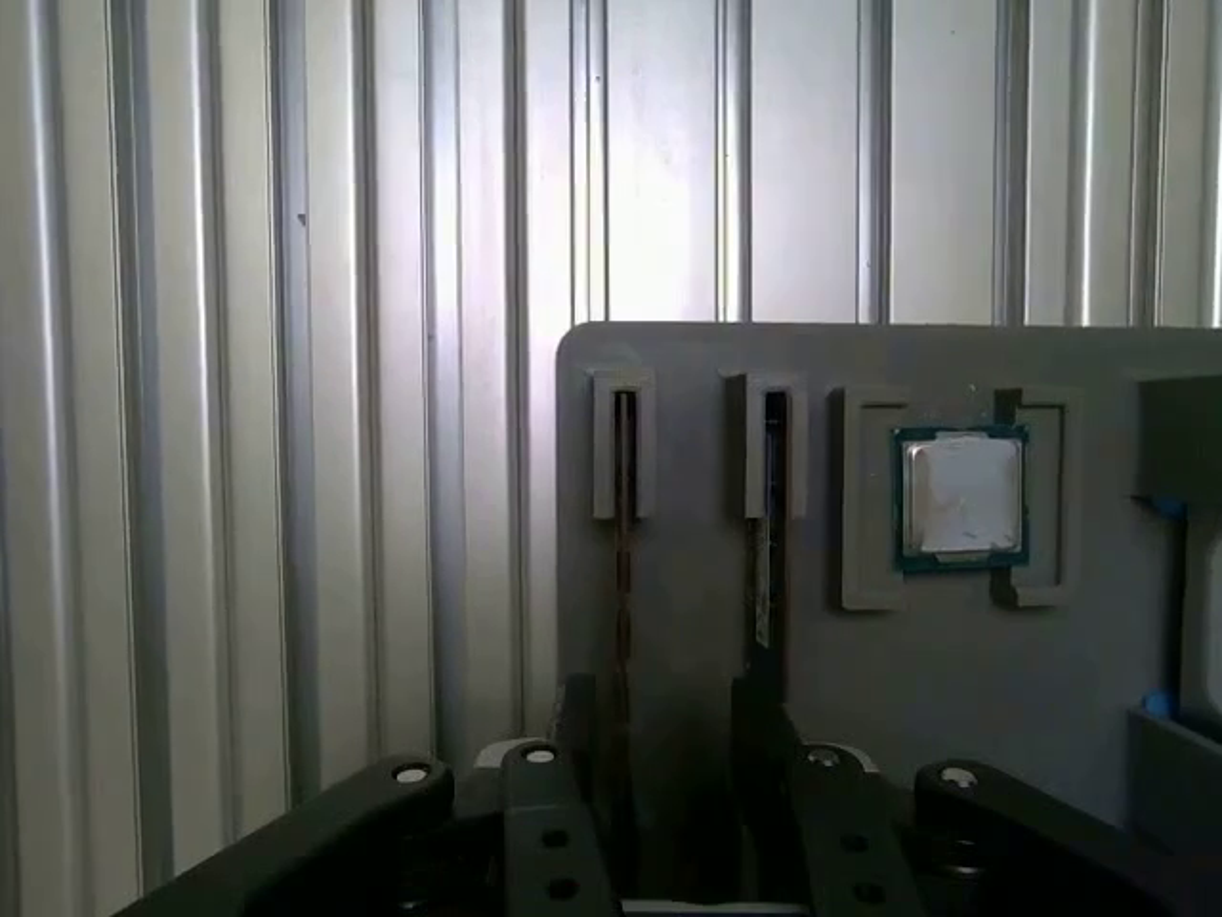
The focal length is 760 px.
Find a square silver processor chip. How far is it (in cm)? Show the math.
Position in the image: (961, 472)
Edge pixels: (962, 432), (962, 560)
Size in pixels = 560 − 432 = 128 px
Physical size ≈ 3.3 cm
Depth = focal length × physical size / size in pixels = 760 × 3.3 / 128 = 19.6 cm
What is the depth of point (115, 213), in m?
0.196
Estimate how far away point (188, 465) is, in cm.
20.0
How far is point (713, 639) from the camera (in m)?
0.201
